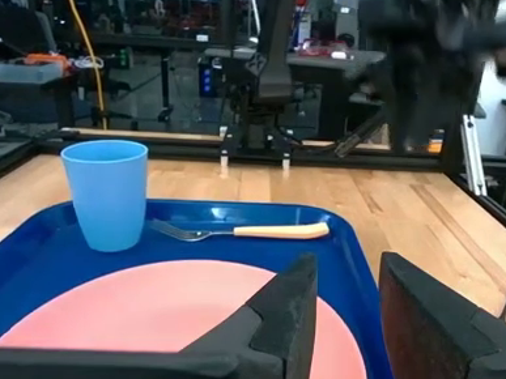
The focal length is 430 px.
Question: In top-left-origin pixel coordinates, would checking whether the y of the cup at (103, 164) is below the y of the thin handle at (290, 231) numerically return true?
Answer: Yes

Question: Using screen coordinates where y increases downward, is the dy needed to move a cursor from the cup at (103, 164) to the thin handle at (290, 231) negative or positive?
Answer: Positive

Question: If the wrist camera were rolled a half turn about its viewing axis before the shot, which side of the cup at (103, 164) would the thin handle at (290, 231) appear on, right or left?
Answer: Left

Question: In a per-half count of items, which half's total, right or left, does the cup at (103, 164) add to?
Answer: Left

